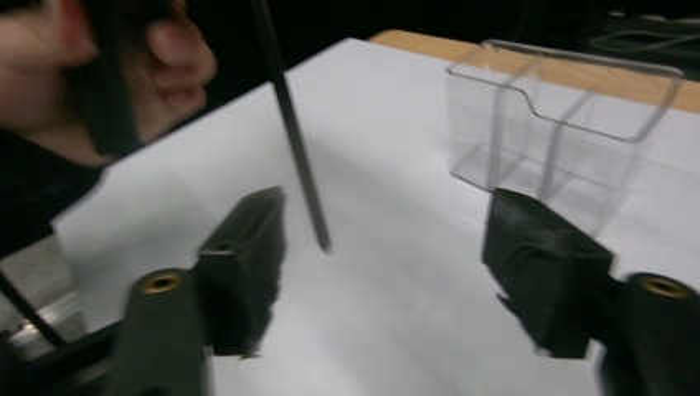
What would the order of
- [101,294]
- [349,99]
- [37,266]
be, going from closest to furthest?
[101,294]
[349,99]
[37,266]

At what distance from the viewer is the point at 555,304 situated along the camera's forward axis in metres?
0.070

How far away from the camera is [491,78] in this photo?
28.7cm

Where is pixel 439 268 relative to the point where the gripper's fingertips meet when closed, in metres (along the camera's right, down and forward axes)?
(0.057, 0.045, 0.150)

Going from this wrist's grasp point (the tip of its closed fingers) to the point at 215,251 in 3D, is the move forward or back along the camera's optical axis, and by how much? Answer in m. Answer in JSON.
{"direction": "back", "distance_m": 0.044}

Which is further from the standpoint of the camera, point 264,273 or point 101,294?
point 101,294

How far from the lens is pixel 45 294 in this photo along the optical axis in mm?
1197

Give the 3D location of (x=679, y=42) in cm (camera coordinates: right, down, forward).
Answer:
(141.0, -66.5, 152.8)

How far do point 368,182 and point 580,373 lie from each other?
0.216 meters

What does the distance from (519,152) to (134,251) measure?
1.141ft

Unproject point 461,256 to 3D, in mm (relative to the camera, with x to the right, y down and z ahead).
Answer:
(83, 44, 266)

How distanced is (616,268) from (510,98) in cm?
13.3

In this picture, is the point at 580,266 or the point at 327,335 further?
the point at 327,335

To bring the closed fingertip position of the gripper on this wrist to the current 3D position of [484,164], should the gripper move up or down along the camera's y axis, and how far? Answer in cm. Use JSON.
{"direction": "up", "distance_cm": 3.4}

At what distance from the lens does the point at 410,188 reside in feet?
1.072

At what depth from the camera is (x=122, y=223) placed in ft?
1.233

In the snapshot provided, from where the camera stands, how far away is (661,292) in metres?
0.064

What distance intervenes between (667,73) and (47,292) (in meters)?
1.609

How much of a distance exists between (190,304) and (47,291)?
5.057 feet

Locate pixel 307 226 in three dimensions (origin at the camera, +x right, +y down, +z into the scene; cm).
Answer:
(-3.7, 2.6, 31.8)

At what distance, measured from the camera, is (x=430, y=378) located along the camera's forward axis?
8.31 inches

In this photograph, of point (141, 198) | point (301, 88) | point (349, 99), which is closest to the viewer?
point (141, 198)

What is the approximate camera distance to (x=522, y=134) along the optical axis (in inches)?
9.64

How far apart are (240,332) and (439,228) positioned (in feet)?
0.772

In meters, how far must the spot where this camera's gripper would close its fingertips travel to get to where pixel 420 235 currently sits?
0.183

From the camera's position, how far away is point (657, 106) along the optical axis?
0.222 m

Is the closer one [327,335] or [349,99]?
[327,335]
